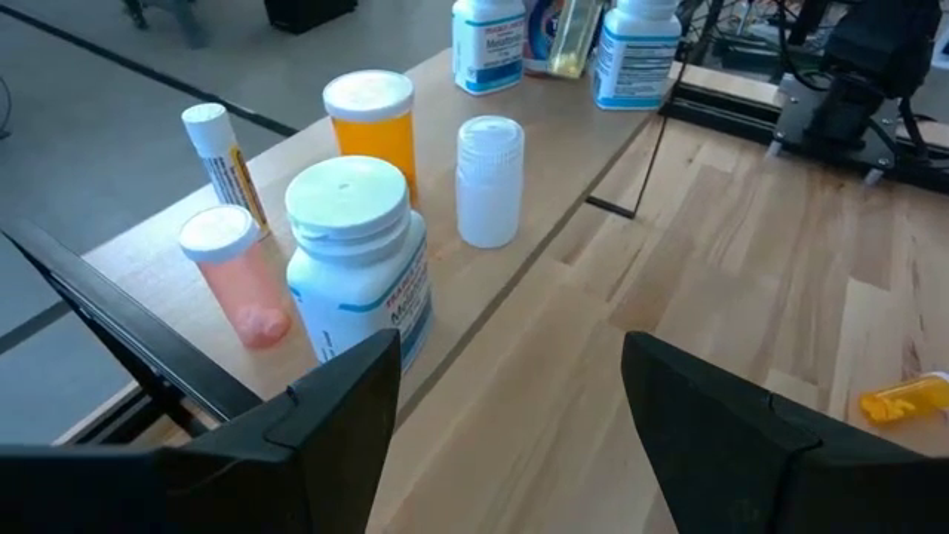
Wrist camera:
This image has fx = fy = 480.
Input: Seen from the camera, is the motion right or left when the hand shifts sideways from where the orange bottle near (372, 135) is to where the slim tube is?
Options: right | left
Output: left
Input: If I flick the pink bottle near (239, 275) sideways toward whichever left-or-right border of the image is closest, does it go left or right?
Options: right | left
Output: left
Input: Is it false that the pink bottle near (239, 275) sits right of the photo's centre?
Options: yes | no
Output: yes
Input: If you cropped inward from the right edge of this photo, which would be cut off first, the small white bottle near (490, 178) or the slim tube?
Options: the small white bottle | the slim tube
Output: the small white bottle
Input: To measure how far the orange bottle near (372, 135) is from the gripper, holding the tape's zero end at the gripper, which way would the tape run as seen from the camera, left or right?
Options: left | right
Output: left
